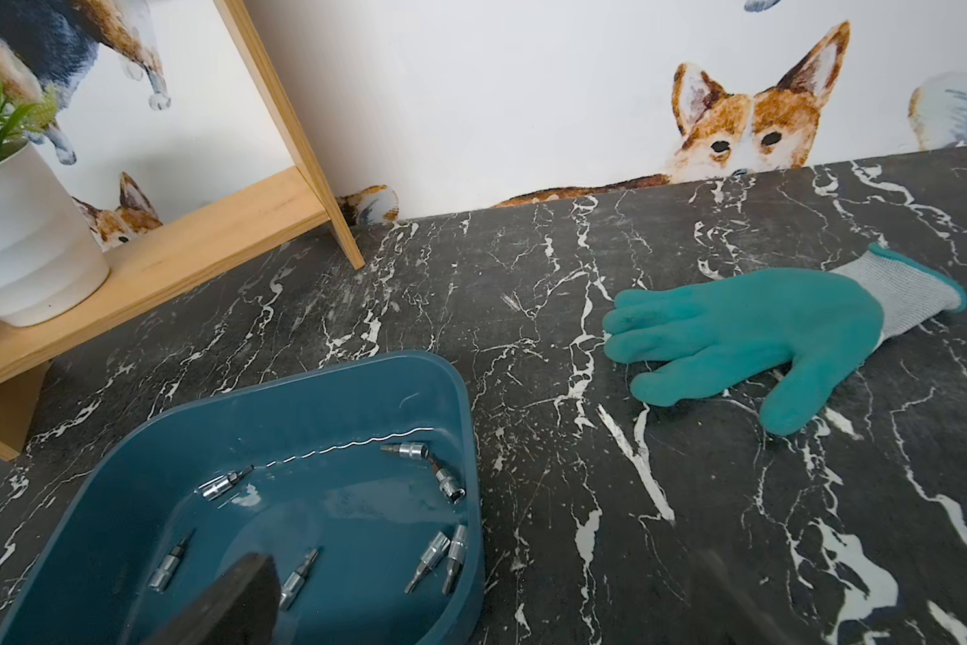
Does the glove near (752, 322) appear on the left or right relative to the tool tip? Right
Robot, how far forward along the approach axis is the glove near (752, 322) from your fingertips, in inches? Approximately 8.0 in
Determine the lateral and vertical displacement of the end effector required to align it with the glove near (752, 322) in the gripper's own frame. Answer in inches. Right: 7.1 in, then down: 1.7 in
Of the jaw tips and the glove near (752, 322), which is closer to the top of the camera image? The glove near (752, 322)
